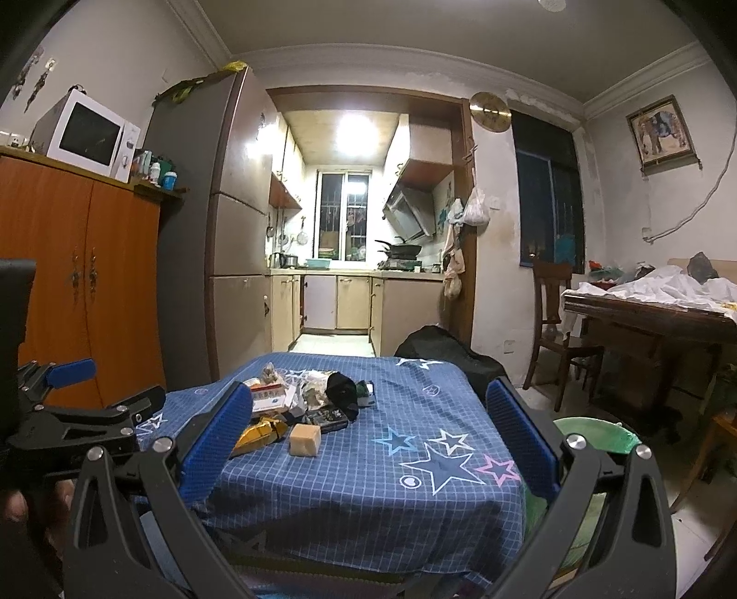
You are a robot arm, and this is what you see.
[request] Distance of the point at (232, 502) from the lens? Tell me briefly.
[reply] Depth: 10.7 in.
[request] Say whether the green-lined bin at (594, 437) sits closer to the lens than the point at (528, 423) does. (yes/no)
[reply] no
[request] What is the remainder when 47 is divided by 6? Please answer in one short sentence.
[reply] The remainder is 5.
[request] the depth at the point at (446, 446)? Tell me briefly.
[reply] Maybe 15.0 in.
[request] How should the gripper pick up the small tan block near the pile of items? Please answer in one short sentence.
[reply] Grasp it gently by two opposite sides, keeping clear of the neighbouring items.
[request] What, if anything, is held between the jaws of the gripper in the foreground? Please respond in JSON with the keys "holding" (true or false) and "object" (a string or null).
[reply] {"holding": false, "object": null}
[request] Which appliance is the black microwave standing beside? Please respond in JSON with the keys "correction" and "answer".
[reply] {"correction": "The microwave is white, with a dark door window.", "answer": "It stands beside a tall refrigerator."}
